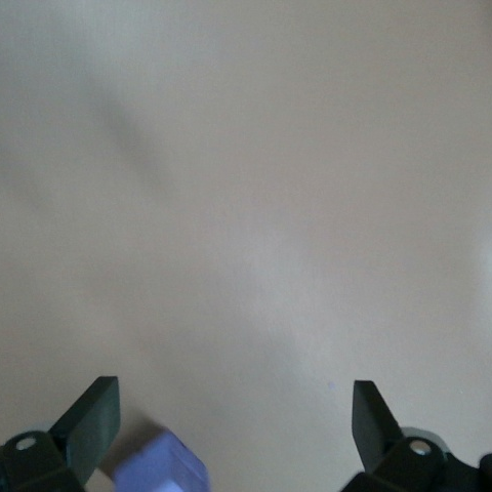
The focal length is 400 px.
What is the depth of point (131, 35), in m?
0.284
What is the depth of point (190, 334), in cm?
34.5
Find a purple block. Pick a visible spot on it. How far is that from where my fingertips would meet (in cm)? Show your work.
Where the fingertips would meet: at (236, 400), depth ≈ 16.4 cm
Purple block: at (166, 466), depth ≈ 32.0 cm
Forward = object depth − fingertip depth = 32.0 − 16.4 = 15.6 cm
Right of the fingertips ≈ -6.7 cm
Down from the fingertips ≈ 11.3 cm
Distance = √(forward² + right² + down²) = √(15.6² + (-6.7)² + 11.3²) = 20.4 cm
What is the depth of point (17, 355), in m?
0.311
